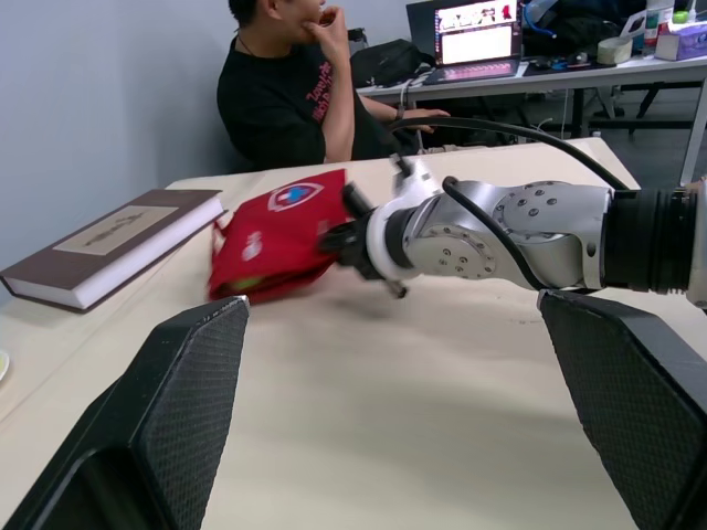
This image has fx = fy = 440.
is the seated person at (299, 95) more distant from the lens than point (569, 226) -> Yes.
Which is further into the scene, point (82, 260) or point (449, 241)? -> Of the two, point (82, 260) and point (449, 241), the farther is point (82, 260).
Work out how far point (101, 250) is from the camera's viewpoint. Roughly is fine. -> In camera coordinates, point (101, 250) has a depth of 65cm.
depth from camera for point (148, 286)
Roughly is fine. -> From the lens, point (148, 286) is about 59cm away.
